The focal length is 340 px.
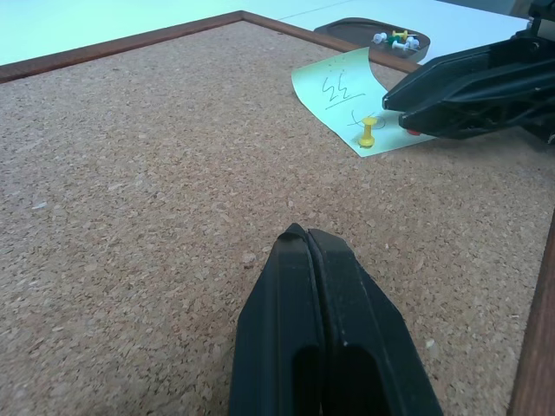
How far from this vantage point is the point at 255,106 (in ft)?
0.61

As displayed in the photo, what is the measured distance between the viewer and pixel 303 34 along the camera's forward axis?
27.9 centimetres

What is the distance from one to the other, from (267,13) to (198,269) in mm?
336

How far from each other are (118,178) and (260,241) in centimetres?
6.4

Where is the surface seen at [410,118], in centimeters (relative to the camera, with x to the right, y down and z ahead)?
(6.0, -4.2, 15.4)

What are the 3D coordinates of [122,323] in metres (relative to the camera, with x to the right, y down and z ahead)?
(-0.042, 0.031, 0.092)

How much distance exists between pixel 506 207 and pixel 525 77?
5.7 cm

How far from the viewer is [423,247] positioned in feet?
0.40

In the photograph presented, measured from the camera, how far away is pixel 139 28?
282mm

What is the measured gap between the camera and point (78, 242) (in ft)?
0.36

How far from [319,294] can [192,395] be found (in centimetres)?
4.1

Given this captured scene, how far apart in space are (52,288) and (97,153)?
0.218ft

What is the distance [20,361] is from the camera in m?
0.08

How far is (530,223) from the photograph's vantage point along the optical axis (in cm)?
13.5

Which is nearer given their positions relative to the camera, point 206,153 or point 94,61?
point 206,153

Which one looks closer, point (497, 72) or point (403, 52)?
point (497, 72)

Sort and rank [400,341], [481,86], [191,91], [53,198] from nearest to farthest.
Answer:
[400,341]
[53,198]
[481,86]
[191,91]

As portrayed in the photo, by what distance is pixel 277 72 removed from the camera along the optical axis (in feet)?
0.73

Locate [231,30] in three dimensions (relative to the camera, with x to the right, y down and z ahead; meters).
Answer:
(-0.037, -0.145, 0.275)

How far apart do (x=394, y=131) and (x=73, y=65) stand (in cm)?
19.1

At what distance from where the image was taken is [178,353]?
0.09 metres

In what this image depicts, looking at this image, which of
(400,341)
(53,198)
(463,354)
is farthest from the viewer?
(53,198)
